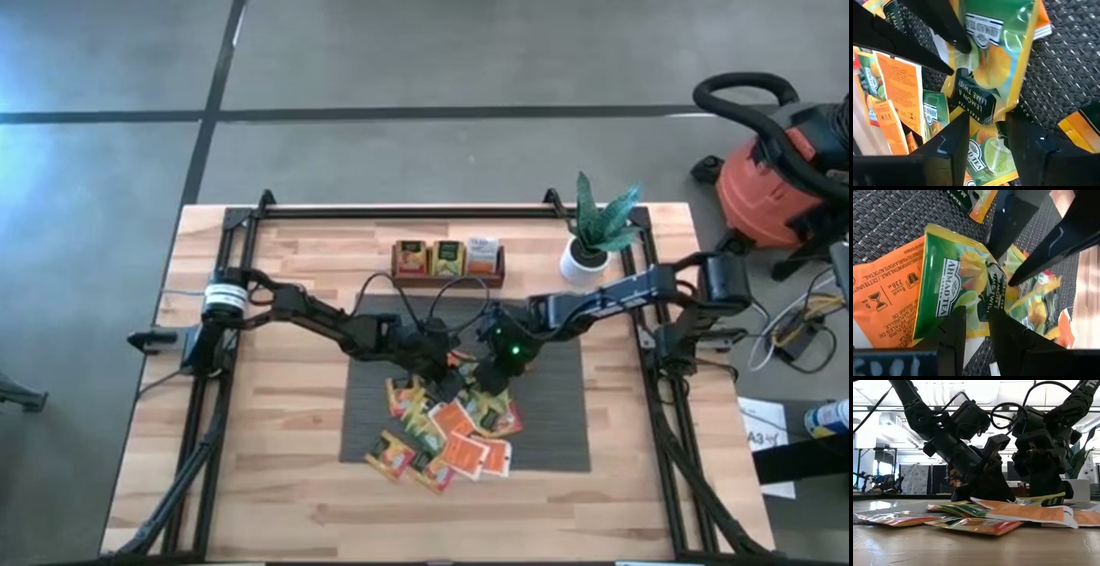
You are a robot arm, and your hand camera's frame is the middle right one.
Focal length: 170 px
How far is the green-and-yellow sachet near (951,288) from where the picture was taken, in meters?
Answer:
Roughly 0.097 meters.
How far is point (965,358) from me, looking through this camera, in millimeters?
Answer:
Approximately 104 millimeters.
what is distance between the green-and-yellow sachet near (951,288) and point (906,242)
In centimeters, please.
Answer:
That's roughly 3.6 centimeters.
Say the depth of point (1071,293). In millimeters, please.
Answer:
The camera is 246 millimeters from point (1071,293).
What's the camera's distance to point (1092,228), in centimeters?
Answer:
Point (1092,228) sits about 8.4 centimeters away.
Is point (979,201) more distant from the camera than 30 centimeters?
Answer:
No
